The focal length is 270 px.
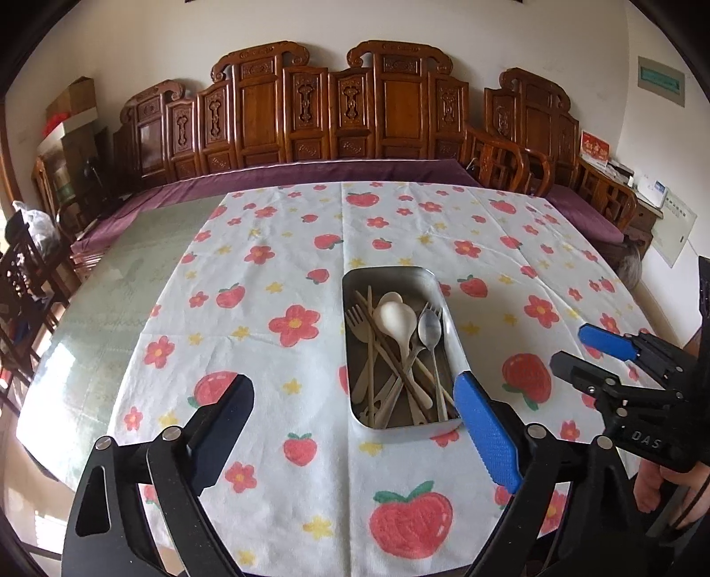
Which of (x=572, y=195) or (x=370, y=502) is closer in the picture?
(x=370, y=502)

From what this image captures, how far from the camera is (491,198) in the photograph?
66.0cm

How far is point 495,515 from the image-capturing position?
0.18 metres

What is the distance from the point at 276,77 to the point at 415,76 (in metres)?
0.67

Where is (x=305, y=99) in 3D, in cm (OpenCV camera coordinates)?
(-23.3, -97.4, 103.2)

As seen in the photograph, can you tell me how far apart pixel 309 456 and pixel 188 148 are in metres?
1.57

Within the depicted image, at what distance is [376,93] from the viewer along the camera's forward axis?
1.02 m

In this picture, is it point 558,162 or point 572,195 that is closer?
point 572,195

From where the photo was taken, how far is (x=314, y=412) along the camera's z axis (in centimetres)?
27.4

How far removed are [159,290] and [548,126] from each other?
6.131 ft

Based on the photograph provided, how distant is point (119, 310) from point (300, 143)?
112.7cm

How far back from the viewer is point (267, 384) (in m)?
0.29

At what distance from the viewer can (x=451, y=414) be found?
26.6cm

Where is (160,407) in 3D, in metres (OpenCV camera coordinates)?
(-0.244, 0.133, 0.262)

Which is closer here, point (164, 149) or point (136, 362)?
point (136, 362)

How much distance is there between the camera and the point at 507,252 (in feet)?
1.56

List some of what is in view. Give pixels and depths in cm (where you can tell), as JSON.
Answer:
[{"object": "metal spoon", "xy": [429, 329], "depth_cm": 31.6}, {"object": "metal tray", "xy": [351, 284], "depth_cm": 35.6}, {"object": "glass-topped table", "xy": [111, 302]}, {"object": "white spoon", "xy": [397, 320], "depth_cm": 31.0}, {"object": "cloth", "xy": [275, 275], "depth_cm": 42.7}]

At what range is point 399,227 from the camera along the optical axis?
526mm
